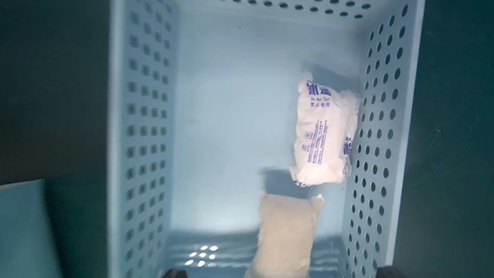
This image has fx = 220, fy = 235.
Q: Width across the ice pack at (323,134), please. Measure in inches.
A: A grasp on the ice pack at (323,134) requires a jaw opening of about 2.4 inches.
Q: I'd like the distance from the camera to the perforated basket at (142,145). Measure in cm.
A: The perforated basket at (142,145) has a depth from the camera of 18.5 centimeters.
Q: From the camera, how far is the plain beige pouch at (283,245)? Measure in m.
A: The distance between the lens and the plain beige pouch at (283,245) is 0.218 meters.
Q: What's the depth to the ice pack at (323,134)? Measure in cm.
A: The camera is separated from the ice pack at (323,134) by 20.8 centimeters.
